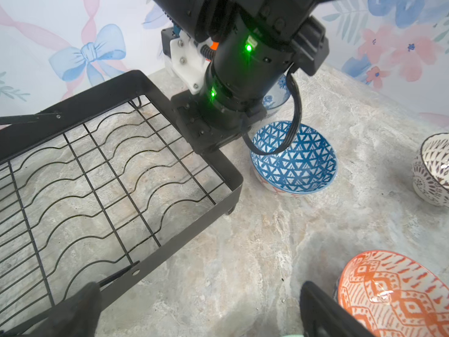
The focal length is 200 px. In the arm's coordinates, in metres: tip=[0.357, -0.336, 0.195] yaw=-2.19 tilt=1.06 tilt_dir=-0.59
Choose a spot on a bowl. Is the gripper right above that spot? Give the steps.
Bowl: pixel (393, 295)
Where the gripper would land: (204, 312)
Error right in the image ≈ 0.217 m
Error up in the image ≈ 0.013 m
Image right, in the arm's axes = (cos(yaw), sin(yaw)) = (cos(-2.19), sin(-2.19)) = (-0.580, -0.814)
Image up, in the arm's axes = (-sin(yaw), cos(yaw)) = (0.814, -0.580)
Move = error right × image right + error up × image up = 0.217 × (-0.580, -0.814) + 0.013 × (0.814, -0.580) = (-0.115, -0.184) m
Goal = tip + move = (0.357, -0.336) + (-0.115, -0.184) = (0.242, -0.520) m
Distance to move = √((-0.115)² + (-0.184)²) = 0.217 m
Lined up (within 0.02 m)? 0.217 ≥ 0.02, so no
